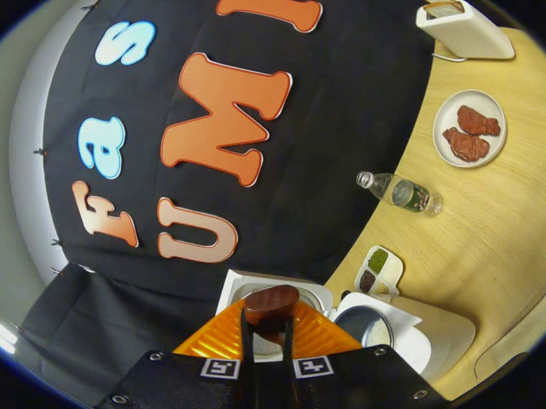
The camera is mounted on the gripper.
Query: Is the surface at (179, 274) more than 50 cm from where the picture was taken?
A: Yes
B: No
Result: A: Yes
Query: Is the spoon at (270, 305) more than 20 cm from where the picture was taken?
A: Yes
B: No
Result: B: No
Query: Is the bottle at (401, 191) more than 20 cm from where the picture was taken?
A: No
B: Yes
Result: B: Yes
Query: Is the surface at (233, 167) more than 33 cm from where the picture was taken?
A: No
B: Yes
Result: B: Yes
Query: Is the surface at (109, 63) more than 30 cm from where the picture was taken?
A: No
B: Yes
Result: B: Yes
